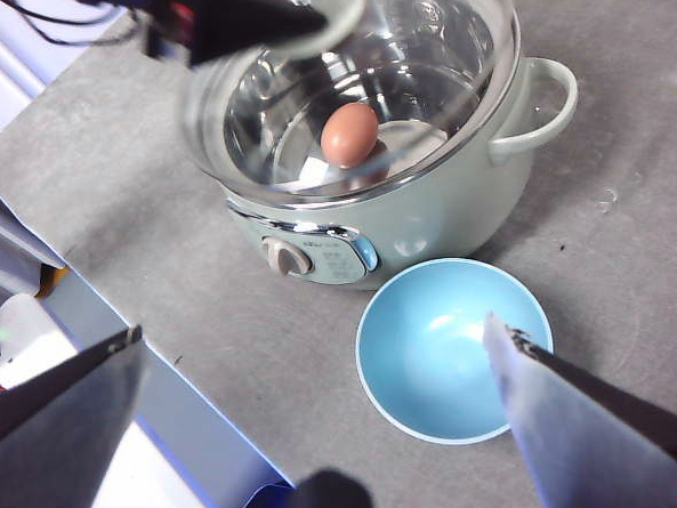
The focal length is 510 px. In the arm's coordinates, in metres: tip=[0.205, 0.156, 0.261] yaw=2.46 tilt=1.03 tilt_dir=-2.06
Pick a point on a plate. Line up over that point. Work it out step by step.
Plate: pixel (432, 361)
Spot straight below the gripper: (436, 505)
Gap right in the image ≈ 0.009 m
Gap up in the image ≈ 0.090 m
Image right, in the arm's axes = (cos(yaw), sin(yaw)) = (cos(2.46), sin(2.46)) = (-0.777, 0.630)
Image up, in the arm's axes = (-sin(yaw), cos(yaw)) = (-0.630, -0.777)
Move = gap right × image right + gap up × image up = 0.009 × (-0.777, 0.630) + 0.090 × (-0.630, -0.777) = (-0.064, -0.064) m
Goal = tip + move = (0.205, 0.156) + (-0.064, -0.064) = (0.141, 0.092) m
Distance to move = √((-0.064)² + (-0.064)²) = 0.091 m
Already lined up (within 0.02 m)? 0.091 ≥ 0.02, so no
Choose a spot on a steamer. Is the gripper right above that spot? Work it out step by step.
Steamer: pixel (460, 211)
Spot straight below the gripper: (436, 505)
Gap right in the image ≈ 0.047 m
Gap up in the image ≈ 0.156 m
Image right, in the arm's axes = (cos(yaw), sin(yaw)) = (cos(2.46), sin(2.46)) = (-0.777, 0.630)
Image up, in the arm's axes = (-sin(yaw), cos(yaw)) = (-0.630, -0.777)
Move = gap right × image right + gap up × image up = 0.047 × (-0.777, 0.630) + 0.156 × (-0.630, -0.777) = (-0.135, -0.092) m
Goal = tip + move = (0.205, 0.156) + (-0.135, -0.092) = (0.070, 0.064) m
Distance to move = √((-0.135)² + (-0.092)²) = 0.163 m
Lined up (within 0.02 m)? 0.163 ≥ 0.02, so no
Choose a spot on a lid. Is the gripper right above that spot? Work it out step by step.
Lid: pixel (426, 70)
Spot straight below the gripper: (436, 505)
Gap right in the image ≈ 0.042 m
Gap up in the image ≈ 0.320 m
Image right, in the arm's axes = (cos(yaw), sin(yaw)) = (cos(2.46), sin(2.46)) = (-0.777, 0.630)
Image up, in the arm's axes = (-sin(yaw), cos(yaw)) = (-0.630, -0.777)
Move = gap right × image right + gap up × image up = 0.042 × (-0.777, 0.630) + 0.320 × (-0.630, -0.777) = (-0.234, -0.222) m
Goal = tip + move = (0.205, 0.156) + (-0.234, -0.222) = (-0.029, -0.066) m
Distance to move = √((-0.234)² + (-0.222)²) = 0.323 m
Lined up (within 0.02 m)? 0.323 ≥ 0.02, so no
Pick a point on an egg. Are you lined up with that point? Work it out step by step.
Egg: pixel (348, 135)
Spot straight below the gripper: (436, 505)
Gap right in the image ≈ -0.025 m
Gap up in the image ≈ 0.245 m
Image right, in the arm's axes = (cos(yaw), sin(yaw)) = (cos(2.46), sin(2.46)) = (-0.777, 0.630)
Image up, in the arm's axes = (-sin(yaw), cos(yaw)) = (-0.630, -0.777)
Move = gap right × image right + gap up × image up = -0.025 × (-0.777, 0.630) + 0.245 × (-0.630, -0.777) = (-0.135, -0.206) m
Goal = tip + move = (0.205, 0.156) + (-0.135, -0.206) = (0.070, -0.050) m
Distance to move = √((-0.135)² + (-0.206)²) = 0.246 m
Lined up (within 0.02 m)? 0.246 ≥ 0.02, so no
